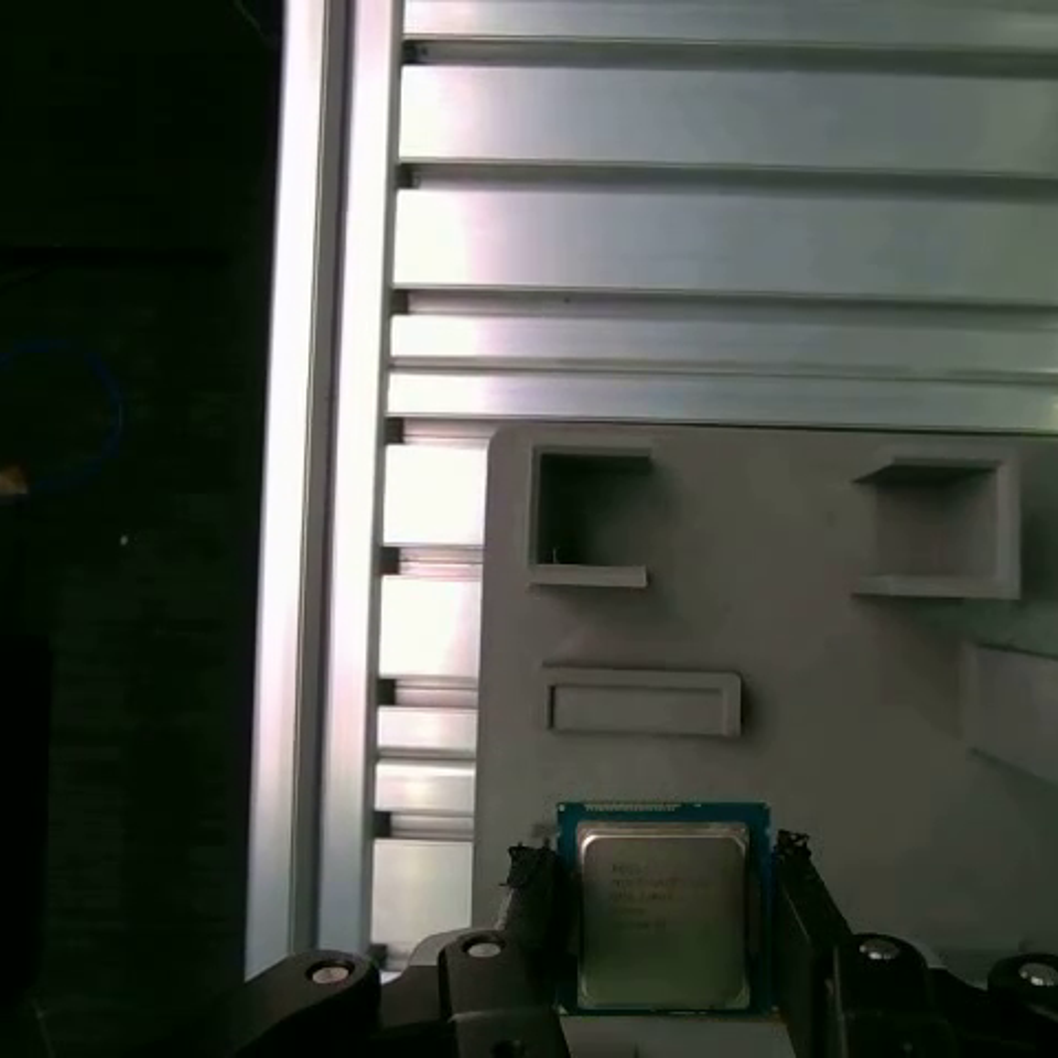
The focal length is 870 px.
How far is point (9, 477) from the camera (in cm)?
114.9
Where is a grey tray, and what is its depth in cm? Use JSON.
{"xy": [900, 730], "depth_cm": 25.6}
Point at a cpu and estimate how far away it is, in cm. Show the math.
Location: (662, 929)
Edge pixels: (665, 803), (665, 1015)
Size in the image = 1015 - 803 = 212 px
Real size ≈ 3.5 cm
Distance from the camera = focal length × real size / size in the image = 870 × 3.5 / 212 = 14.4 cm
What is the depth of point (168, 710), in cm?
113.2
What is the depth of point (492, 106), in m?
0.271
